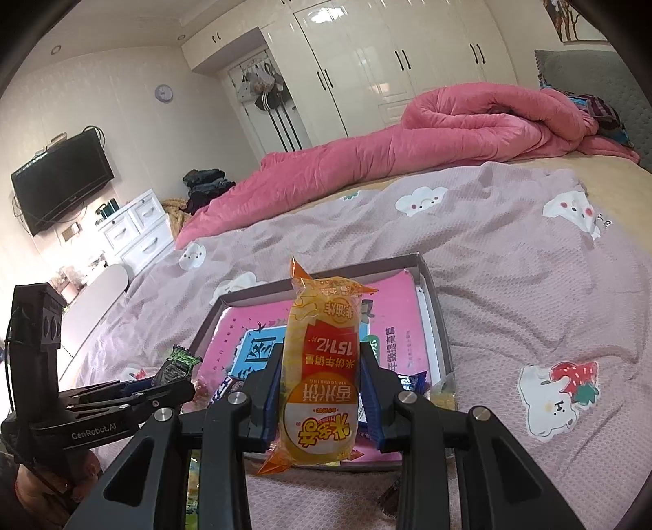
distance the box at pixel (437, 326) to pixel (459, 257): 4.2 in
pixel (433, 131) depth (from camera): 22.4 in
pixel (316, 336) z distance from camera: 3.9 in
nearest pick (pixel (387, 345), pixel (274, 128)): pixel (387, 345)
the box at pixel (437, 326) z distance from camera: 8.3 in
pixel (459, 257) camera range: 10.5 in
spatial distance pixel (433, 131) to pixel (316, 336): 28.8 in
